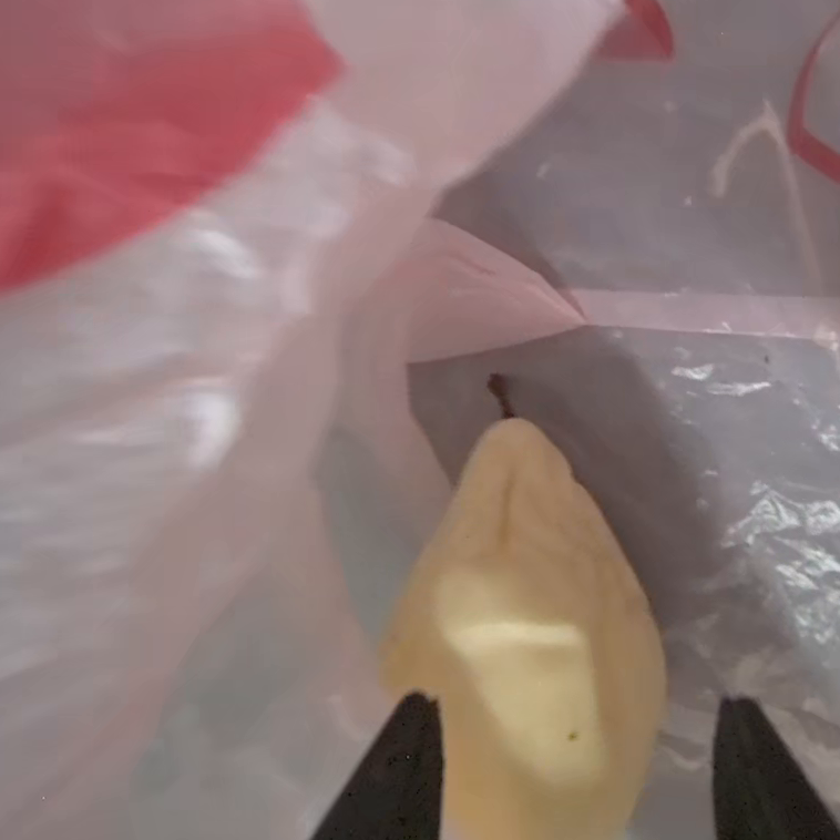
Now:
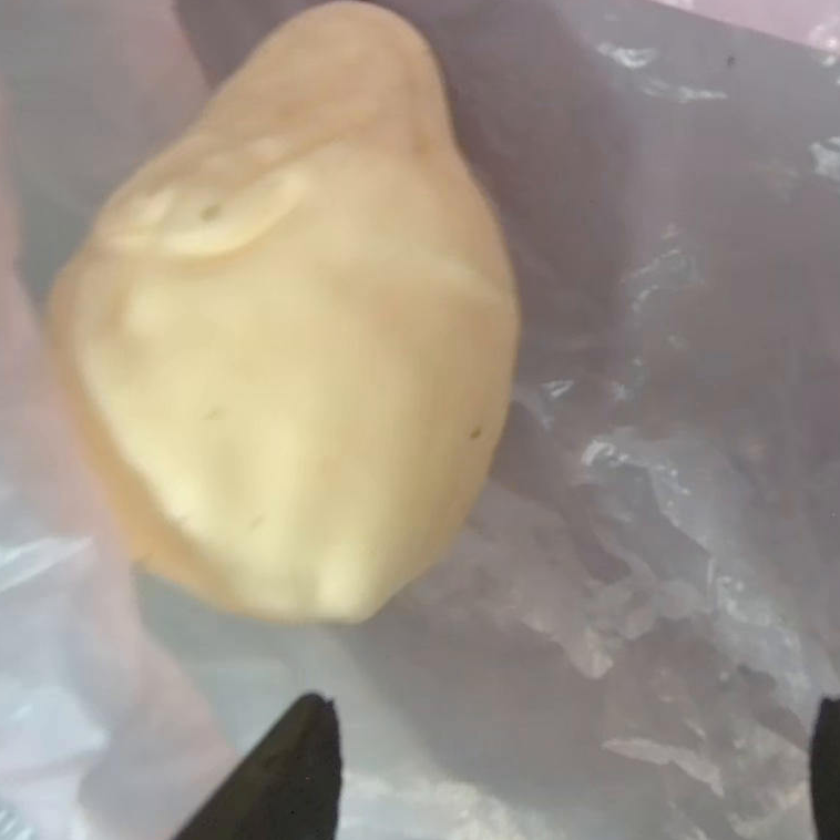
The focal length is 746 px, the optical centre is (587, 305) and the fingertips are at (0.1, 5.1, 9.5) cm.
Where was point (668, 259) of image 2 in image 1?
[761, 508]
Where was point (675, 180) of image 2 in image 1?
[751, 449]
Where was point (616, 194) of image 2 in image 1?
[713, 468]
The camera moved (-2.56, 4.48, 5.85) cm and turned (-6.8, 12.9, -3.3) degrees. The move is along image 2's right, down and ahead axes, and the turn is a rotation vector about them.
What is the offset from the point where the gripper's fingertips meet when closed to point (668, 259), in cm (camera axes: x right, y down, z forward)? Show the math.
Match in image 1: (761, 508)
Lens distortion: small, but non-square pixels can throw off triangulation
Estimated depth ≈ 13.5 cm
Right of the camera = (x - centre x) * depth / focal length = (668 - 587) * 13.5 / 746 = 1.5 cm
Down from the camera = (y - centre y) * depth / focal length = (259 - 305) * 13.5 / 746 = -0.8 cm
Offset = (right, down, depth) - fingertips = (1.5, -0.8, 13.5) - (0.1, 5.1, 9.5) = (1.4, -5.9, 4.0) cm
If I closed now, would that point be between the fingertips? no
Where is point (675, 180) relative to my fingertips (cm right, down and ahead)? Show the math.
Match in image 1: (751, 449)
Lens distortion: small, but non-square pixels can throw off triangulation
Estimated depth ≈ 13.4 cm
Right of the camera = (x - centre x) * depth / focal length = (675 - 587) * 13.4 / 746 = 1.6 cm
Down from the camera = (y - centre y) * depth / focal length = (180 - 305) * 13.4 / 746 = -2.2 cm
Offset = (right, down, depth) - fingertips = (1.6, -2.2, 13.4) - (0.1, 5.1, 9.5) = (1.5, -7.3, 3.9) cm
If I closed now, would that point be between the fingertips? no
